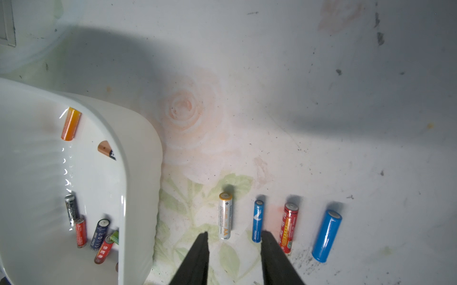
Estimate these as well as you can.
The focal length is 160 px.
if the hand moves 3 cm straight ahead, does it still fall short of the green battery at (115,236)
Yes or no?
yes

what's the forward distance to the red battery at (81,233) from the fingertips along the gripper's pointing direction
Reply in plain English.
Moving straight along its axis, the tool tip reaches the level of the red battery at (81,233) after 9.0 cm.

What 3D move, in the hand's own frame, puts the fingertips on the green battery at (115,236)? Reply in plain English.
In the gripper's own frame, the offset from the fingertips to the green battery at (115,236) is 15.6 cm to the left, 11.1 cm down and 7.8 cm forward.

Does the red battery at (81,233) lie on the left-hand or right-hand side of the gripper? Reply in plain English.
Measured against the claw, the red battery at (81,233) lies left.

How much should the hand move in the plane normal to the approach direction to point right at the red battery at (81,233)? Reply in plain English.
The alignment correction needed for the red battery at (81,233) in gripper coordinates is 21.5 cm to the left and 12.0 cm down.

